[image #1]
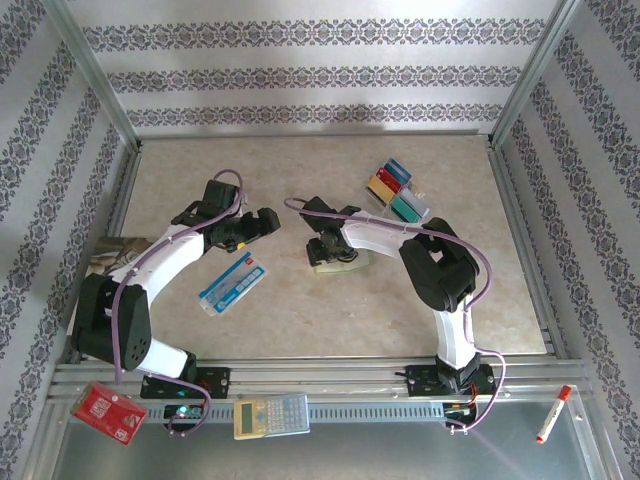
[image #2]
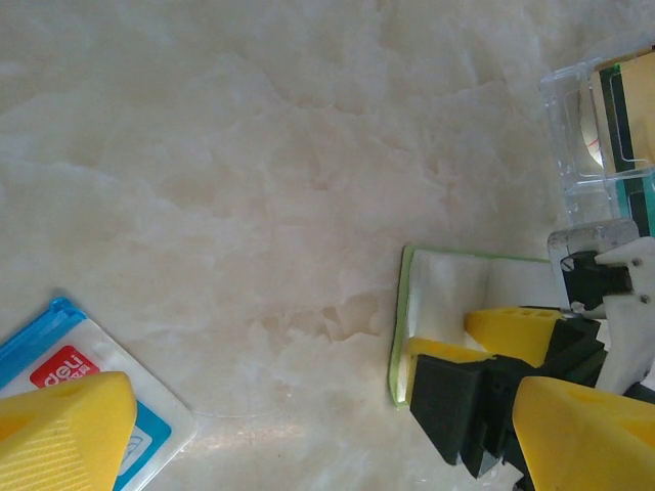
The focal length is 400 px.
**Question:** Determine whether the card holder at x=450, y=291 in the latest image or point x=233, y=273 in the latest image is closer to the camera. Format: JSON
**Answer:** {"estimate": "point x=233, y=273 in the latest image"}

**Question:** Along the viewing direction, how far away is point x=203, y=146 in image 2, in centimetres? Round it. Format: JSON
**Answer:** {"estimate_cm": 18}

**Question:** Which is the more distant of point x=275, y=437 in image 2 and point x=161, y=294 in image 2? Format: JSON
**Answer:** {"estimate": "point x=275, y=437 in image 2"}

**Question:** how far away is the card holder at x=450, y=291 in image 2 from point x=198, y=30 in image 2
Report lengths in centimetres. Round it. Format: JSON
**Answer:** {"estimate_cm": 22}

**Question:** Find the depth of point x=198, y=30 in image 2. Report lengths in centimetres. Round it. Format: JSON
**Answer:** {"estimate_cm": 17}

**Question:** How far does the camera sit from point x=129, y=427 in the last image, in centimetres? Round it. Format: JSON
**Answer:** {"estimate_cm": 9}

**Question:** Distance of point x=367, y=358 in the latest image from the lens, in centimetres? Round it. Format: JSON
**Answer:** {"estimate_cm": 24}

